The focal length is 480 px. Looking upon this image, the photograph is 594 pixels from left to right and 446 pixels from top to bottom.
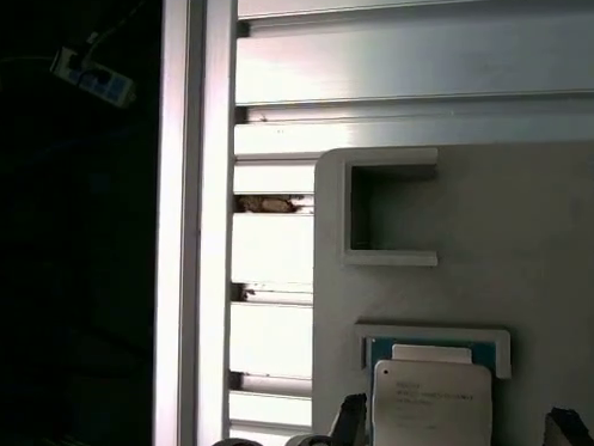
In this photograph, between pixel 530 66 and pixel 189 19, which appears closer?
pixel 530 66

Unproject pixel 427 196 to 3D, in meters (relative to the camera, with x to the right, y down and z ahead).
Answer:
(0.052, -0.010, 0.190)

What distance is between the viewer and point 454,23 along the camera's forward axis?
0.648ft

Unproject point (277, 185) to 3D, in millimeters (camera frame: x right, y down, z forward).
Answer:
(-8, -16, 210)

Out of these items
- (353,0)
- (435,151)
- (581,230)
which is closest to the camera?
(435,151)

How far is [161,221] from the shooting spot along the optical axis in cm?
21.9

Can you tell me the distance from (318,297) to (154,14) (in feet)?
3.69

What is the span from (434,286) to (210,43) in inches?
5.77

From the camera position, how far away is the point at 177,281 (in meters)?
0.22

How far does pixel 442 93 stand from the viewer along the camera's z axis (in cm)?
19.6

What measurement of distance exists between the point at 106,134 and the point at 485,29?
1089 millimetres

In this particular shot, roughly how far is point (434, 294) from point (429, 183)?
4.4 cm

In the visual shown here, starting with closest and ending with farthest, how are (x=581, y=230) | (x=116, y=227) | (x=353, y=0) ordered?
(x=581, y=230), (x=353, y=0), (x=116, y=227)

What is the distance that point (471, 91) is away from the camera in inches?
7.63

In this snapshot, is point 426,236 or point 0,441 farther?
point 0,441

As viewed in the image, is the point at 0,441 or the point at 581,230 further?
the point at 0,441

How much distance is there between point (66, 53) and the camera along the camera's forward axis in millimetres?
1172

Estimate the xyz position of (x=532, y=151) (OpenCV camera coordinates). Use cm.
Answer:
(9.1, -2.8, 18.3)

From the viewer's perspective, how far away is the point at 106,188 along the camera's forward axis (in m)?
1.13

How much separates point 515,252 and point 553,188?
0.03 m

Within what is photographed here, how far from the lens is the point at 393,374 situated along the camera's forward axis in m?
0.18

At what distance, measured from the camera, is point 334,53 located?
8.18 inches

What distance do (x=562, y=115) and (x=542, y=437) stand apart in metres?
0.12
